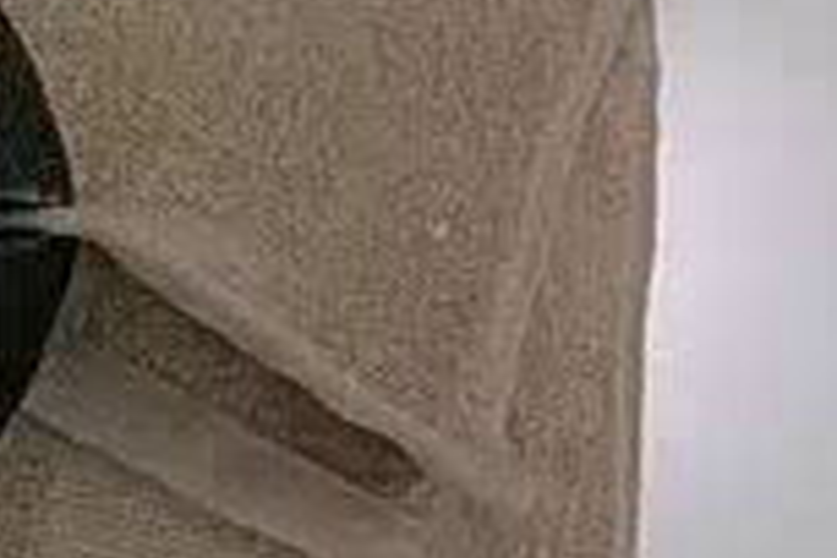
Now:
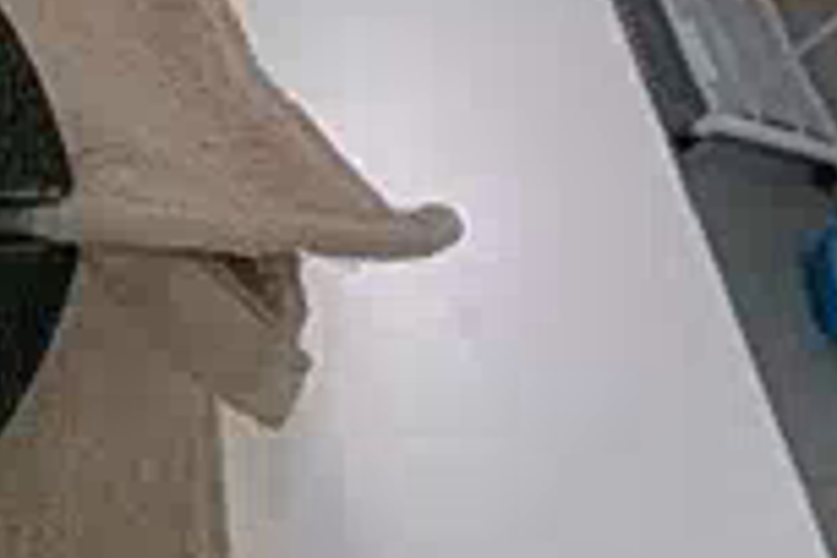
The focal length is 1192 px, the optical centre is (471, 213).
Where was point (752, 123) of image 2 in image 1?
out of view
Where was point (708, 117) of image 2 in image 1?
out of view
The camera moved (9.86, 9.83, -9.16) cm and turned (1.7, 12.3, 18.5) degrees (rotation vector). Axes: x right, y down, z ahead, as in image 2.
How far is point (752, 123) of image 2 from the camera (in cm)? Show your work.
Match in image 1: out of view, so can't triangulate
Depth by eye: about 221.6 cm
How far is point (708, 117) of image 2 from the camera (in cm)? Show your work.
Match in image 1: out of view, so can't triangulate
Depth by eye: about 216.5 cm
